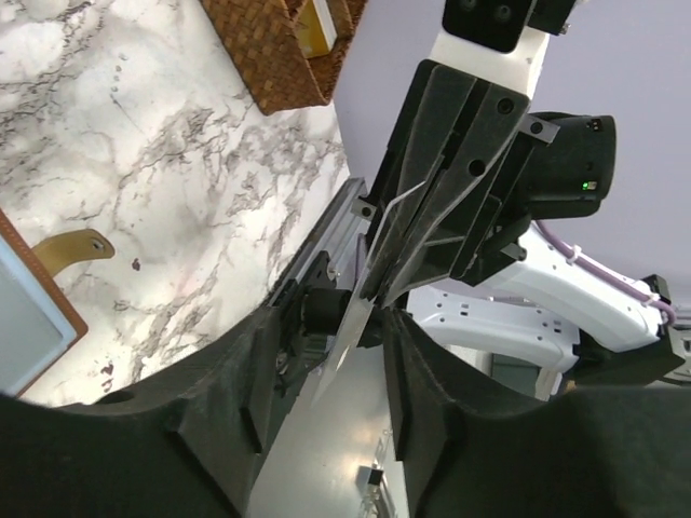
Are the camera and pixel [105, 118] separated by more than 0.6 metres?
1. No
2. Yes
1.
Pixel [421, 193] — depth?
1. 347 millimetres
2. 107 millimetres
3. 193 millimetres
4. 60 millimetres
3.
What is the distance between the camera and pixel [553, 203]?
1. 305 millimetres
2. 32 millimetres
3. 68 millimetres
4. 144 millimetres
1.
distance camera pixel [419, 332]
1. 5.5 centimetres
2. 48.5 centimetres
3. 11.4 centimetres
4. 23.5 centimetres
3.
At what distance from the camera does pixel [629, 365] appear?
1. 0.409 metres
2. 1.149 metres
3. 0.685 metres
1.
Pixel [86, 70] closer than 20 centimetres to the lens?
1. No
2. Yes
1.
